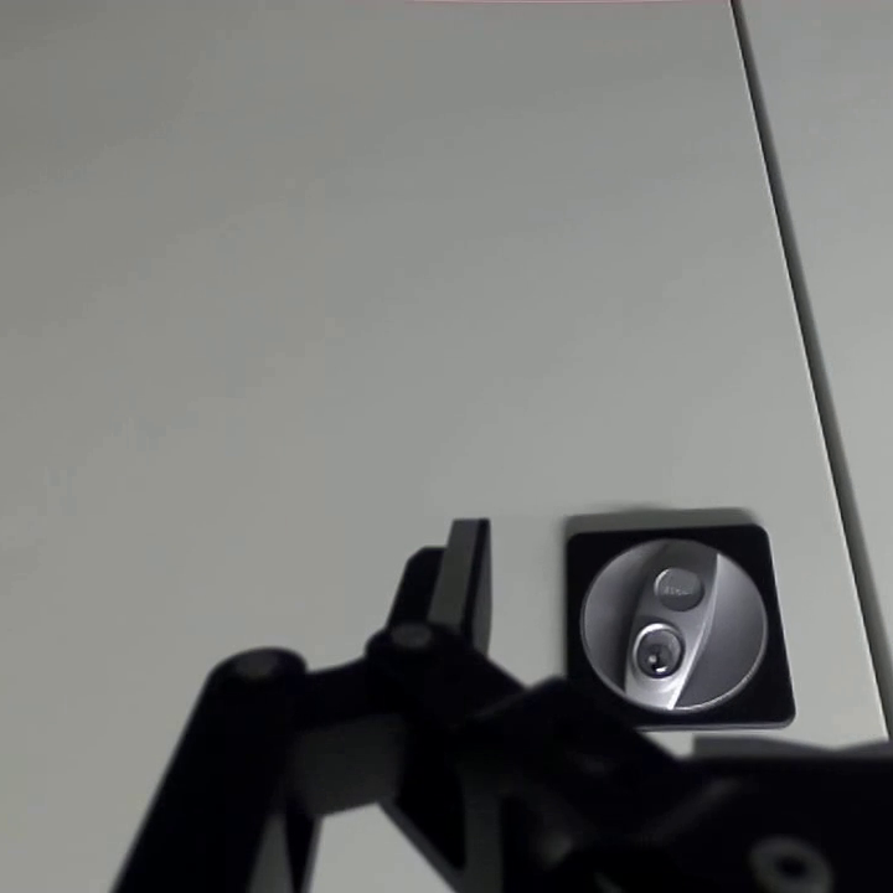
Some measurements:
How much jaw opening does the round silver metal disc at 676,612 require (inches)? Answer in a sentence.
=> To grasp the round silver metal disc at 676,612, the gripper must open about 2.9 inches.
Give me the range from the camera to the round silver metal disc at 676,612. Report lengths in inches. Answer in a sentence.
=> The round silver metal disc at 676,612 appears at a camera distance of 13.3 inches.
